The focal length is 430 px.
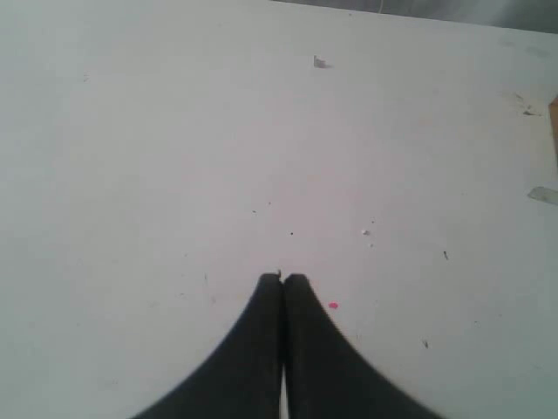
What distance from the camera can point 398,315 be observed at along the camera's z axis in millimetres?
267

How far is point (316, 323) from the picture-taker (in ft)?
0.290

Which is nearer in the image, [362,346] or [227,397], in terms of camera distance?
[227,397]

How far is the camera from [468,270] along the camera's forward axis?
0.299 m

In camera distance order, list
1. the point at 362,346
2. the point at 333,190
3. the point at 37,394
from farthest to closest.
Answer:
the point at 333,190, the point at 362,346, the point at 37,394

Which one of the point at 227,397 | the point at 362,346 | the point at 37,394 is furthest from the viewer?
the point at 362,346

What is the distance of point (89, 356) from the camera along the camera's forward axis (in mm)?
232

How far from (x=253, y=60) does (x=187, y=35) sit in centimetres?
10.4

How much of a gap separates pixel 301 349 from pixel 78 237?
253mm

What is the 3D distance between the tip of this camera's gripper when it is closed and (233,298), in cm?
15.3

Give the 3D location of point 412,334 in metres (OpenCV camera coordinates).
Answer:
(0.081, 0.086, 0.258)

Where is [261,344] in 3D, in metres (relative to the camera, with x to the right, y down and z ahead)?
(-0.003, 0.029, 0.081)

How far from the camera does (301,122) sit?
42.2 cm

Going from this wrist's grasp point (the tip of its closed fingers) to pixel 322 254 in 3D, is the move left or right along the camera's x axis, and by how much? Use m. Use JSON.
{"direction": "right", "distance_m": 0.029}

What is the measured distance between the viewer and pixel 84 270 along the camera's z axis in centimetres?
27.2

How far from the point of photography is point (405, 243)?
1.026ft

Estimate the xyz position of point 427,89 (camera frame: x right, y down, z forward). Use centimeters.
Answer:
(17.1, -11.5, 49.3)

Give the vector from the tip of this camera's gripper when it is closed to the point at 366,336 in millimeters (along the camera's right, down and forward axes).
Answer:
(51, 54, 135)

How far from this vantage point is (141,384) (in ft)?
0.732

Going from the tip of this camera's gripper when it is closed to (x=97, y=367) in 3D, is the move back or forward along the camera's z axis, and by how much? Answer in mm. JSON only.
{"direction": "forward", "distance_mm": 108}

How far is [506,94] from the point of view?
501mm

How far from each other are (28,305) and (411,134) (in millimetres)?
346

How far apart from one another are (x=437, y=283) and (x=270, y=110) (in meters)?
0.233

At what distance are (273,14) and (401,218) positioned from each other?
0.418 meters

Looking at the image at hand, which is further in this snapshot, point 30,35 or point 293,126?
point 30,35

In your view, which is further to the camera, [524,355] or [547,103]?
[547,103]

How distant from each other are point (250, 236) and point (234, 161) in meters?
0.087
